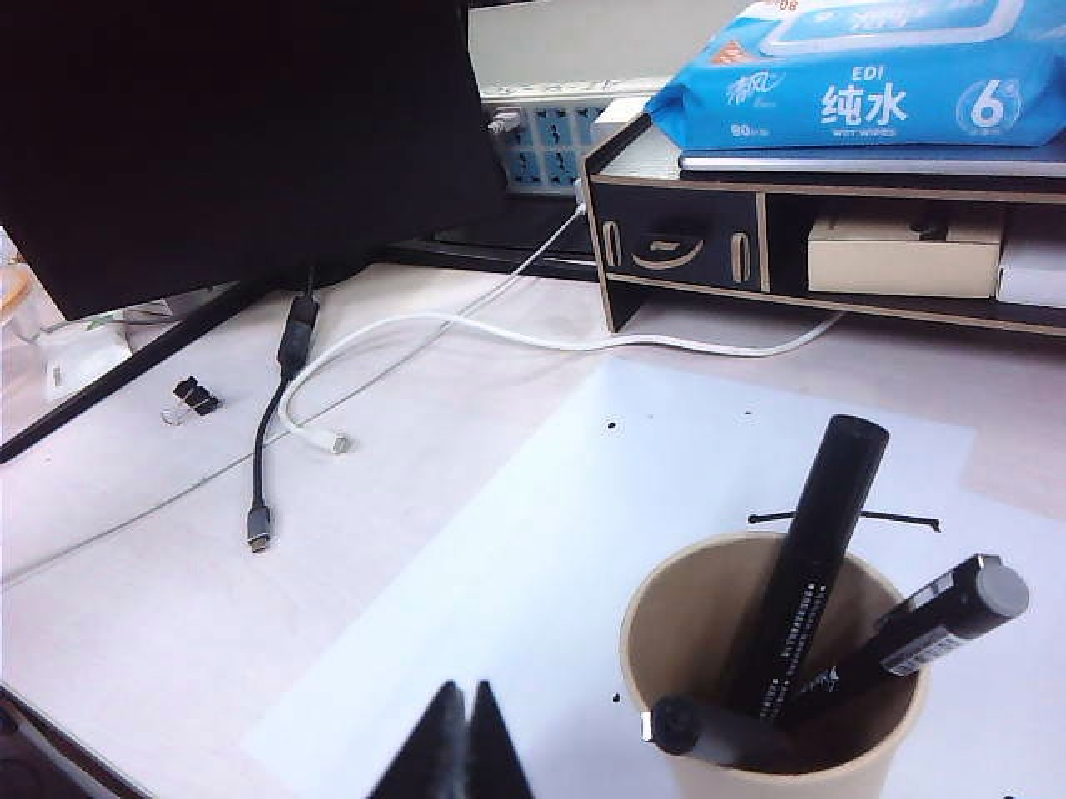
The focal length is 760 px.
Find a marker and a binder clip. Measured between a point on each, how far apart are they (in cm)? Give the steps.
Marker: pixel (978, 595), depth ≈ 15.0 cm
Binder clip: pixel (194, 398), depth ≈ 52.7 cm
Gap across the image ≈ 33.0 cm
Depth gap = 52.7 - 15.0 = 37.7 cm
Distance = √(gap across the image² + depth gap²) = √(33.0² + 37.7²) = 50.1 cm
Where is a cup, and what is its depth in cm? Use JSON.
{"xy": [690, 616], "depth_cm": 23.0}
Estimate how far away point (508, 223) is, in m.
0.686
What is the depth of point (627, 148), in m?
0.467
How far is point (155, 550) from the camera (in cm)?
42.6
